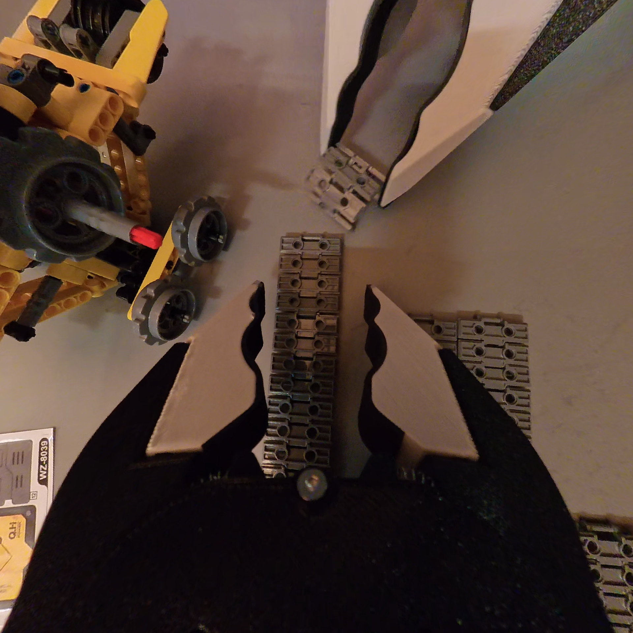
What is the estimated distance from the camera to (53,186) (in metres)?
0.081

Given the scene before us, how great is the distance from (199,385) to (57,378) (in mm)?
155

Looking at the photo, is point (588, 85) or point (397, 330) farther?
point (588, 85)

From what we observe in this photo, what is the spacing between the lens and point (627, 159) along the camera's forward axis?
169 mm

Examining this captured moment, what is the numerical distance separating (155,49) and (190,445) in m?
0.156

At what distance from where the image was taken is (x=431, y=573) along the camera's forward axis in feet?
0.136

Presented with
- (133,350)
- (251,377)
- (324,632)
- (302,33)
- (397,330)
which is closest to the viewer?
(324,632)

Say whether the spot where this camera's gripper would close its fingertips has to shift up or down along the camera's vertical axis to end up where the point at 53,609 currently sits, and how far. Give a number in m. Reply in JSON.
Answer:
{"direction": "down", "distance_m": 0.059}

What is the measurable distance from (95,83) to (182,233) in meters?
0.064

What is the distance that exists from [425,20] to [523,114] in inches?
3.95

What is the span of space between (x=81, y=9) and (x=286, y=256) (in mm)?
136

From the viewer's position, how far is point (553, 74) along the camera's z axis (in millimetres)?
181

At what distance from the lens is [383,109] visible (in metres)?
0.184

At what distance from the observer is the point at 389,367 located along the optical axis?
84 millimetres

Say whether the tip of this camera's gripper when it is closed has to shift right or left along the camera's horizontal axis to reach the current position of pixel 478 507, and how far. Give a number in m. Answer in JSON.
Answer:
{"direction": "right", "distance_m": 0.032}

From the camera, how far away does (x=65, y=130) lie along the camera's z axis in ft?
0.347

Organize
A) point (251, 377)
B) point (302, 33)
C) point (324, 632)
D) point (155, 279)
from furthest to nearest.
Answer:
1. point (302, 33)
2. point (155, 279)
3. point (251, 377)
4. point (324, 632)

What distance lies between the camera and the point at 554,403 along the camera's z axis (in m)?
0.149

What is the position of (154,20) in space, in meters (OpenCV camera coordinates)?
(-0.069, -0.126, 0.114)

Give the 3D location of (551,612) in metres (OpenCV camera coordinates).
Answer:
(0.034, 0.043, 0.038)

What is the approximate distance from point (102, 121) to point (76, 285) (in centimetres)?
8.6

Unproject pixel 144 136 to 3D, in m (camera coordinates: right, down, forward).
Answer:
(-0.088, -0.092, 0.136)

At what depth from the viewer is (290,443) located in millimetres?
147

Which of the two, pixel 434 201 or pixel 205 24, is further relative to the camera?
pixel 205 24

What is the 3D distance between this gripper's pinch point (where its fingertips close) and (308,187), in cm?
7.3

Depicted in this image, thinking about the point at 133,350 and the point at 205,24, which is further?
the point at 205,24

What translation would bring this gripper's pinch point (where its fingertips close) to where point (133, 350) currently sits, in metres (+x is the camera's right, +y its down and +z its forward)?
(-0.114, 0.036, 0.013)
